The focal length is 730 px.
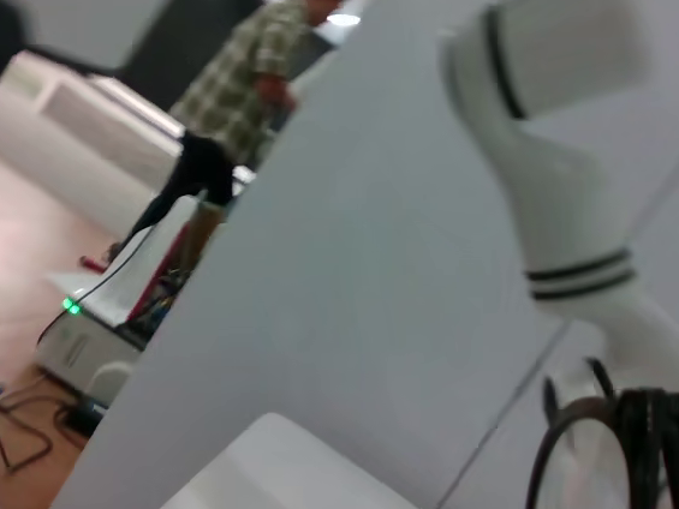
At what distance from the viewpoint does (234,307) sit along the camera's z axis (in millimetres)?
853

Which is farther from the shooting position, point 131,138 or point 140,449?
point 131,138

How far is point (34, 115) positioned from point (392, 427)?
114.43 inches

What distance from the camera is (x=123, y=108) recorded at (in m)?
3.153

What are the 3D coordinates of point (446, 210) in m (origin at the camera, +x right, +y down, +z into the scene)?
(0.118, -0.048, 0.798)

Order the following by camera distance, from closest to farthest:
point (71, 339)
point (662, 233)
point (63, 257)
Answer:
point (662, 233) → point (71, 339) → point (63, 257)

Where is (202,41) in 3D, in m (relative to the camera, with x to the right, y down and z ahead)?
(-0.601, -0.937, 3.230)

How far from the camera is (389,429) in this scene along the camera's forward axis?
0.812 m

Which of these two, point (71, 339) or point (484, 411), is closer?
point (484, 411)

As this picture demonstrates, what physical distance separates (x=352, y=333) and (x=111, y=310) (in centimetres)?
136.4

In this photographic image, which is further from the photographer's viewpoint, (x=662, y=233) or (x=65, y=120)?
(x=65, y=120)

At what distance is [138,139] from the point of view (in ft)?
10.262

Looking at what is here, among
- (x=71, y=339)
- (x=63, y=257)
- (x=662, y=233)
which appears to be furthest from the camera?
(x=63, y=257)

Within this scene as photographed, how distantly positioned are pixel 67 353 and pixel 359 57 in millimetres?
1472

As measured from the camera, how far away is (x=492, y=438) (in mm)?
787

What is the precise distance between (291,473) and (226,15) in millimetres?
2925

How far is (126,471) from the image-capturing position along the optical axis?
881 millimetres

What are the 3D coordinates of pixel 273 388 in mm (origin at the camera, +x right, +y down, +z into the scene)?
(-76, 155, 841)

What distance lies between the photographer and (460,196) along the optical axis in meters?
0.794

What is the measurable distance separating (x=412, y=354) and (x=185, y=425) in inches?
11.19

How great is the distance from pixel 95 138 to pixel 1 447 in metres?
1.830

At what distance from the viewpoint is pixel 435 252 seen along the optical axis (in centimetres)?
80.1

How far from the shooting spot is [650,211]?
0.748 meters
